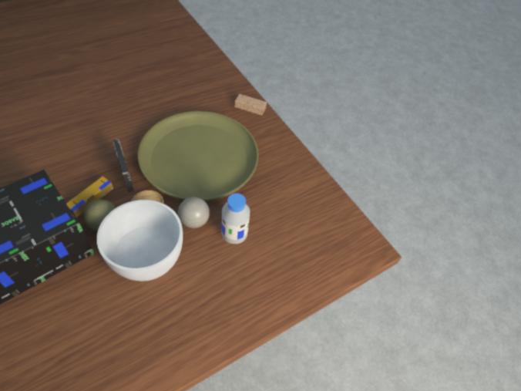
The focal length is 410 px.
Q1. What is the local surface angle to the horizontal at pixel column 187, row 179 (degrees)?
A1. About 0°

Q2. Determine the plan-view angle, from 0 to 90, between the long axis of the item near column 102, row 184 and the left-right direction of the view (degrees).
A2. About 54°

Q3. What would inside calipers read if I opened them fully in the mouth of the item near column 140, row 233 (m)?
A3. About 0.128 m

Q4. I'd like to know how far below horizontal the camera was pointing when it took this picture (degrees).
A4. About 53°

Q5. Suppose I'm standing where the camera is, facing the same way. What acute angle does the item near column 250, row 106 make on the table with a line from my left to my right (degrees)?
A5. About 19°

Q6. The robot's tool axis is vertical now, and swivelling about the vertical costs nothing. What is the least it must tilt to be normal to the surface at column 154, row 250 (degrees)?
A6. About 0°

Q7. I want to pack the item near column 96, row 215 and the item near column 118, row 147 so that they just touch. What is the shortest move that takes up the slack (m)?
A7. About 0.051 m

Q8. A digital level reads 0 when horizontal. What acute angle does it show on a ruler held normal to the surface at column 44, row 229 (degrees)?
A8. About 90°

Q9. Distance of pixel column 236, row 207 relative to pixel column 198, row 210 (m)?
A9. About 0.087 m

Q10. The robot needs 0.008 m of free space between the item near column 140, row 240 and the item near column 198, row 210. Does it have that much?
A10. Yes

